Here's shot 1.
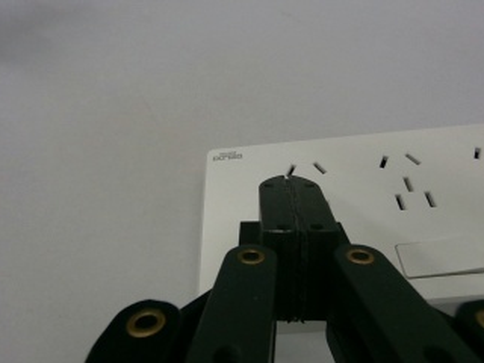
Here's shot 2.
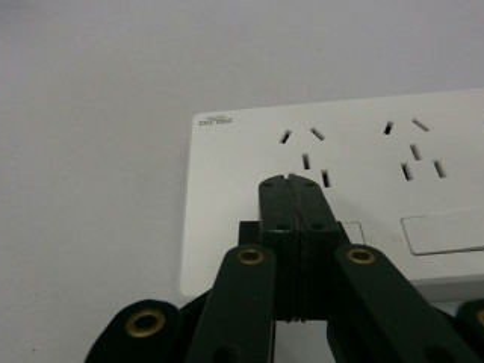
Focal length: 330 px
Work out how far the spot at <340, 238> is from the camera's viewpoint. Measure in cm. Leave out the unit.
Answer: 8.1
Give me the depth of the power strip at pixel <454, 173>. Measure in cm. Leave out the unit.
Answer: 12.0
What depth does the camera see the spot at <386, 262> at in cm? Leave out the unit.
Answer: 6.8
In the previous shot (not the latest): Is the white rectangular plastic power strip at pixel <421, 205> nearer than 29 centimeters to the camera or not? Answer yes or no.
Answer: Yes
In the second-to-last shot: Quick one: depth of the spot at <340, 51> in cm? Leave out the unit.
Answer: 25.4
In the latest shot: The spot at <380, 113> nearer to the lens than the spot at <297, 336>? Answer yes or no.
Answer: No
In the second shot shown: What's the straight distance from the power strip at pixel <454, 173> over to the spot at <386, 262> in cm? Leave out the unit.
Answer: 7.5
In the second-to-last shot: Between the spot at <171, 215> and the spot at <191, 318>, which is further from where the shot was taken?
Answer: spot at <171, 215>
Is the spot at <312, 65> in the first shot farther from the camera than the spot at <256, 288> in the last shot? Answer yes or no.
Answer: Yes
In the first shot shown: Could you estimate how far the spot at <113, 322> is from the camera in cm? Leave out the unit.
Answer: 5.7
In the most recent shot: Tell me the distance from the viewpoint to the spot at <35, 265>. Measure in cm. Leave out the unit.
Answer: 14.4
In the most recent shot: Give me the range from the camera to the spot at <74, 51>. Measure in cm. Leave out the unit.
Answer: 23.8
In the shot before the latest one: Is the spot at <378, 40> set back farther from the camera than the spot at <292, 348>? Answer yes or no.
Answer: Yes
